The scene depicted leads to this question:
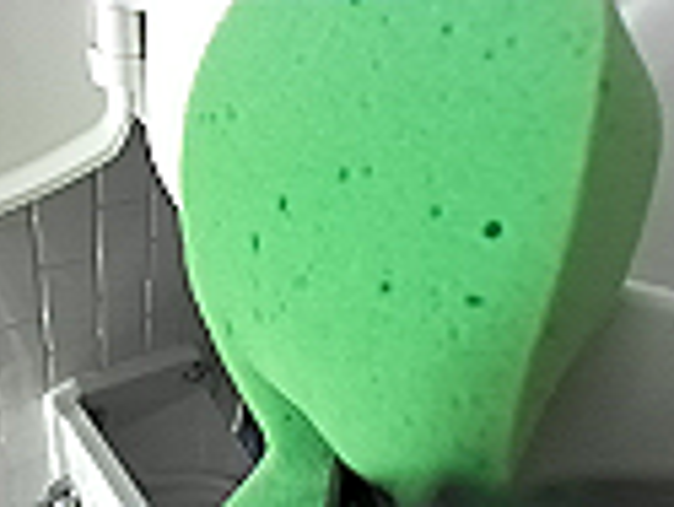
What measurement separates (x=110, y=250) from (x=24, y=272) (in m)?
0.12

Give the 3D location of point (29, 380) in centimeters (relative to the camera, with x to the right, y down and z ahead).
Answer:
(-47.7, 19.7, 69.6)

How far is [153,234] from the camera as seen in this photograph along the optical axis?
2.419 ft

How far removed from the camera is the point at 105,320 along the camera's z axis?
0.75 m

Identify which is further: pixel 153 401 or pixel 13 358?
pixel 153 401

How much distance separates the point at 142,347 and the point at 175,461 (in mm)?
219

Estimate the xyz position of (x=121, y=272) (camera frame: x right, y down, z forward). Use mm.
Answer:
(-342, 30, 724)

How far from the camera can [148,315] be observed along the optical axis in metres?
0.82

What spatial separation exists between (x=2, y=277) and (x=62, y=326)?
0.14m

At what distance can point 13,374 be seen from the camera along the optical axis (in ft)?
2.19

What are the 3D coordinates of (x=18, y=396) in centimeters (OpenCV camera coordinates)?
(-49.4, 22.3, 69.5)

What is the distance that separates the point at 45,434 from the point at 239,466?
13.68 inches

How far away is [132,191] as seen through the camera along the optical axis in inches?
26.26

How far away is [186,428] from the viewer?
0.91 m

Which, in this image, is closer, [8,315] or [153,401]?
[8,315]

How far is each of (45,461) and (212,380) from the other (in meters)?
0.35

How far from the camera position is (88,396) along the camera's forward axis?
76.0cm

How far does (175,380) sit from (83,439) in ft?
0.78

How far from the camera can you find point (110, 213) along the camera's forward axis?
658 millimetres

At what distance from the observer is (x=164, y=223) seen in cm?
74.1
